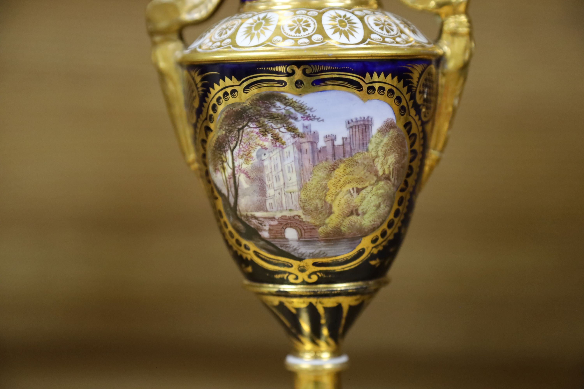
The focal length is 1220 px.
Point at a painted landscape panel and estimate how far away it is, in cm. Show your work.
Location: (307, 171)
Opposite edges: (211, 174), (407, 166)
Apparent size = sqrt((407 - 211)**2 + (174 - 166)**2) = 196 px
Real size ~ 7.8 cm
Depth = focal length * real size / apparent size = 1220 * 7.8 / 196 = 48.6 cm
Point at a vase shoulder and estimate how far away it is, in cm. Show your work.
Location: (310, 35)
Opposite edges: (184, 53), (436, 46)
Apparent size = sqrt((436 - 184)**2 + (53 - 46)**2) = 252 px
Real size ~ 10.0 cm
Depth = focal length * real size / apparent size = 1220 * 10.0 / 252 = 48.4 cm
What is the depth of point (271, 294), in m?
0.508
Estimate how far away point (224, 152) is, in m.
0.492
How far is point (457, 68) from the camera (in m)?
0.507
